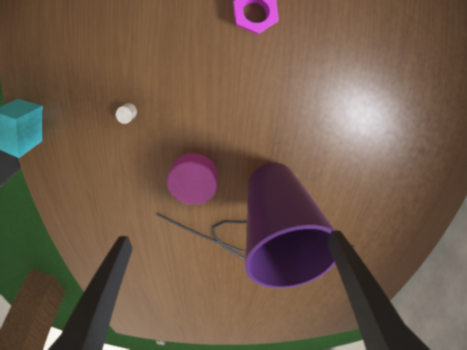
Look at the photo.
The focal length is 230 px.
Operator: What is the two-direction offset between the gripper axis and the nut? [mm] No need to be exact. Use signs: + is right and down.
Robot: 24, -107
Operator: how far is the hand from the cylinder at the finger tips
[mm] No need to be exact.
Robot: 112
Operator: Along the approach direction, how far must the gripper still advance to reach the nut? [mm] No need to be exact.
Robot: 106
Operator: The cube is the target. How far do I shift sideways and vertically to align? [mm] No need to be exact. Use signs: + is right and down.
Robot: -205, -49
